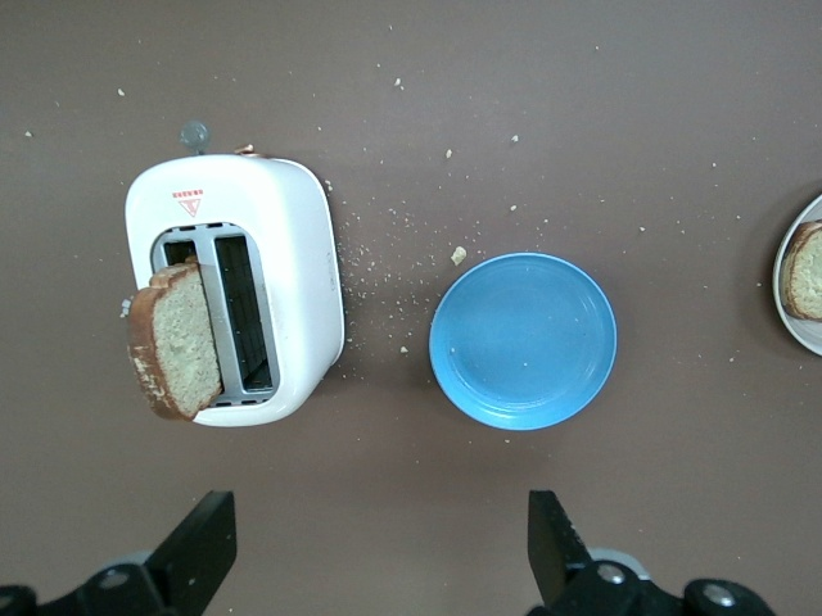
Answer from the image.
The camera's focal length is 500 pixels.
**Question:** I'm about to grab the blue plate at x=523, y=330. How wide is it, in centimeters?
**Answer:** It measures about 19.8 centimeters.

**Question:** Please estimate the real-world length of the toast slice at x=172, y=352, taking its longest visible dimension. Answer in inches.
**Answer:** 4.2 inches or so.

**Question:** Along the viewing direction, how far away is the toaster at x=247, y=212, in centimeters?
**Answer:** Depth: 37.3 centimeters.

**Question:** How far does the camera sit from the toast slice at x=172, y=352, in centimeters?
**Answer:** It's roughly 34.6 centimeters from the lens.

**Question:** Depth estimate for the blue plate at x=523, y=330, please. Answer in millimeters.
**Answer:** The depth is 545 millimeters.

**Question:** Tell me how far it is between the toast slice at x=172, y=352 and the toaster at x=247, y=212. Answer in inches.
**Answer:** About 4.5 inches.

